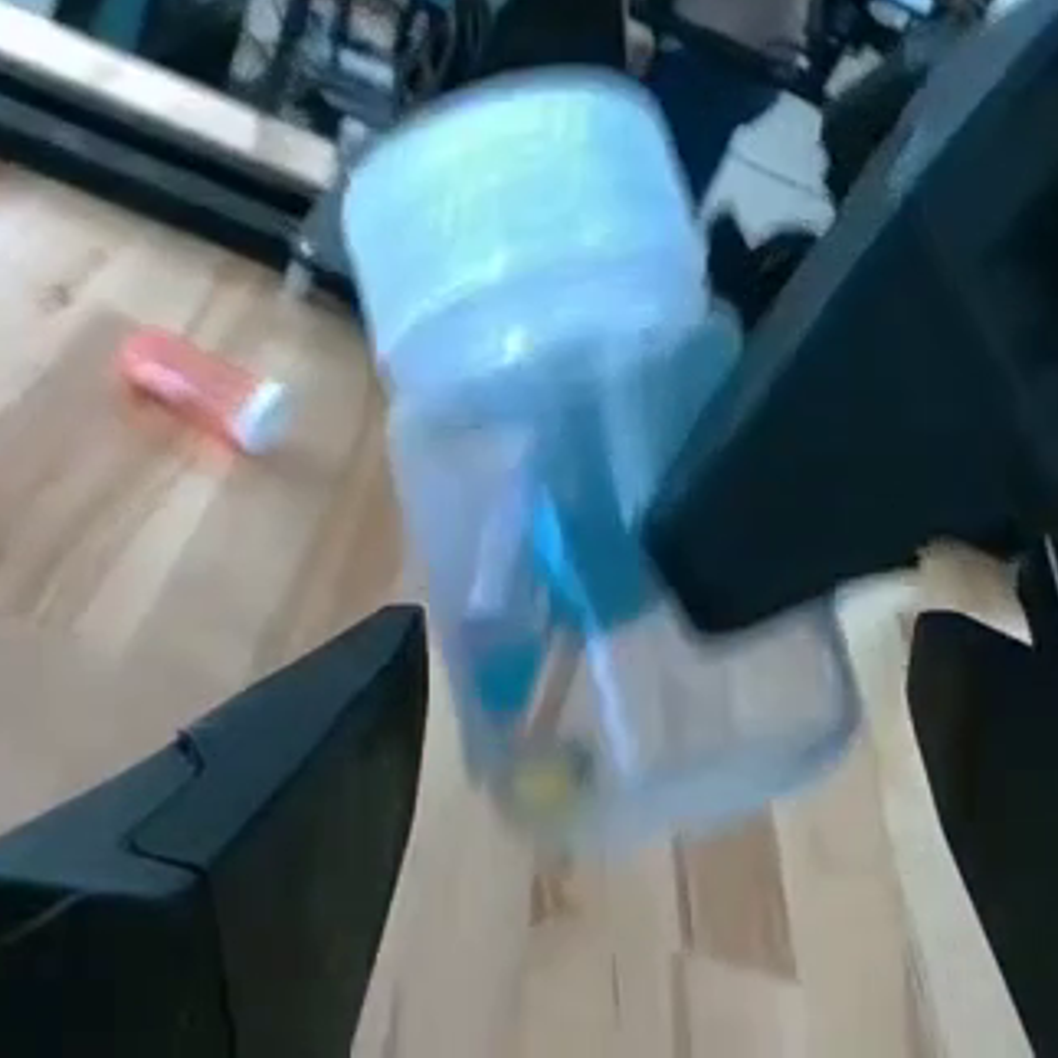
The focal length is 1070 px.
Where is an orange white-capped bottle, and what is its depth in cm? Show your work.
Pixel: (217, 397)
Edges: (119, 351), (286, 427)
Size in the image = √((286 - 119)² + (427 - 351)²) = 183 px
True size ≈ 6.9 cm
Depth = focal length · true size / size in the image = 1070 · 6.9 / 183 = 40.3 cm
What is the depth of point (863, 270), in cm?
8.8
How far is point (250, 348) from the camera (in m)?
0.46
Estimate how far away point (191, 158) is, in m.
0.54
